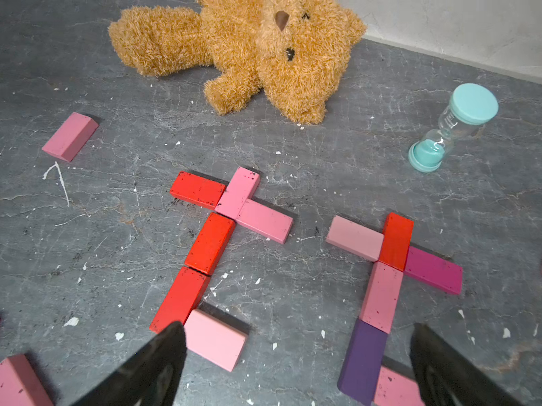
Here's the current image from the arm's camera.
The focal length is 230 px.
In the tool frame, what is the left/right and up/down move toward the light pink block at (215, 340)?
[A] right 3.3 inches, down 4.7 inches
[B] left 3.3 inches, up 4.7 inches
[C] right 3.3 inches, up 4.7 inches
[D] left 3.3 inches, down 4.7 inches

[D] left 3.3 inches, down 4.7 inches

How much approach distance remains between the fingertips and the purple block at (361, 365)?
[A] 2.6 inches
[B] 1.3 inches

[A] 2.6 inches

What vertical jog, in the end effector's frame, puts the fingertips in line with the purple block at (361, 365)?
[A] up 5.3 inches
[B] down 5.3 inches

[B] down 5.3 inches

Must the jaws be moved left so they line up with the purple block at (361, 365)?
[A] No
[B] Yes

[A] No

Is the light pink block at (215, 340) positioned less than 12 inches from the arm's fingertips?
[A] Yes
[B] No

[A] Yes

